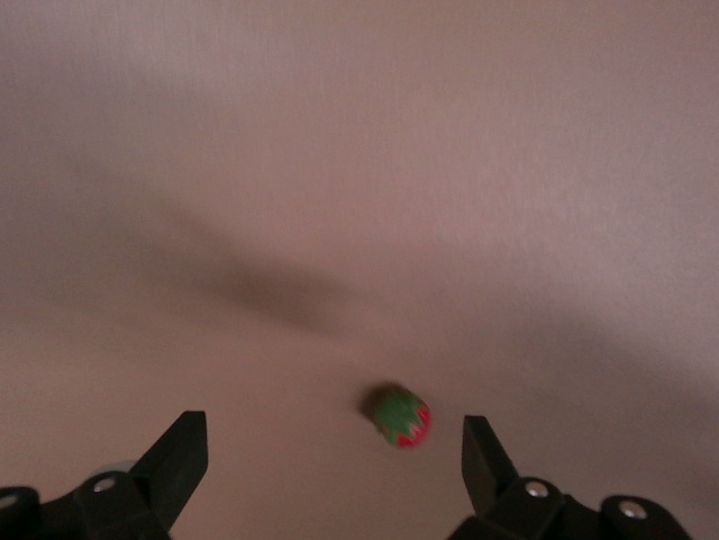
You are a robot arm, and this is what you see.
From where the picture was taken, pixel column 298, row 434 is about 26cm away.
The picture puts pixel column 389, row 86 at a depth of 22cm.
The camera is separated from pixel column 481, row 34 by 21cm.
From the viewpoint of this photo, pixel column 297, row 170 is 22cm away.
